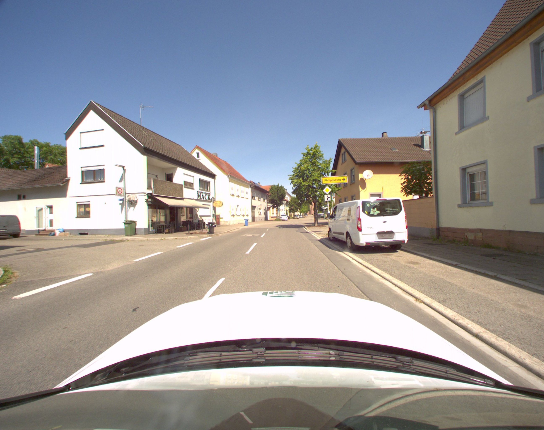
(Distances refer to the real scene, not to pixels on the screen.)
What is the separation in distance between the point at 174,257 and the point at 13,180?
25381 mm

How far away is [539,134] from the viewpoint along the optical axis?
5.73 metres

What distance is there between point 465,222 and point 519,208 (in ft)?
6.32

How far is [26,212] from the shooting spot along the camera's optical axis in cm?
1792

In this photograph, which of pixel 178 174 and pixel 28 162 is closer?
pixel 178 174

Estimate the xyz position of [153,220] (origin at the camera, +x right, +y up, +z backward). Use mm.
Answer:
(-9905, -577, -16462)

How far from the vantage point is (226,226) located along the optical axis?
83.9 feet

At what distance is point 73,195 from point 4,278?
15699 millimetres

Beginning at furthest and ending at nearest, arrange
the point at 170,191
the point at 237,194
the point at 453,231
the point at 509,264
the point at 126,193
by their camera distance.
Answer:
the point at 237,194 > the point at 170,191 > the point at 126,193 > the point at 453,231 > the point at 509,264

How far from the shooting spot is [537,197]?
229 inches

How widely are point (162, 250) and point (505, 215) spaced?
1305 centimetres

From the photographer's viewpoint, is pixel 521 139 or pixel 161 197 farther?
pixel 161 197

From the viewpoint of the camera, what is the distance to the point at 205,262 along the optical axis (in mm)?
6641

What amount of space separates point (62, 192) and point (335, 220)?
71.7ft

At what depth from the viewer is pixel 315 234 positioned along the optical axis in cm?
1495

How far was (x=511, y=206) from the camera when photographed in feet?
21.3

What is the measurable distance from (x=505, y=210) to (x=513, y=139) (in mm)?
2213

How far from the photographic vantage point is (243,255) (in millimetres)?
7633

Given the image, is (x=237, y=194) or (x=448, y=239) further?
(x=237, y=194)

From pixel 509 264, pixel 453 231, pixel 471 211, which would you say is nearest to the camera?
pixel 509 264

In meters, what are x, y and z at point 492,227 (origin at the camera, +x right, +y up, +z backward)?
(7.57, -0.48, -7.10)

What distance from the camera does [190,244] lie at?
435 inches

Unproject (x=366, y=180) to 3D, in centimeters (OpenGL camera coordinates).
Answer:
(875, 317, -1954)
